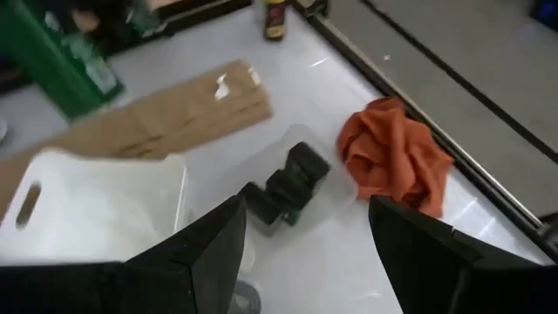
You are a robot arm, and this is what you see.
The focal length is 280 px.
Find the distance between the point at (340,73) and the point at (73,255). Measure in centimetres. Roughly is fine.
~54 cm.
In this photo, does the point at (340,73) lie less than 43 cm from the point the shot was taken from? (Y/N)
N.
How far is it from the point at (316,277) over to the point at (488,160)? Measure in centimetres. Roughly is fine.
~160 cm.
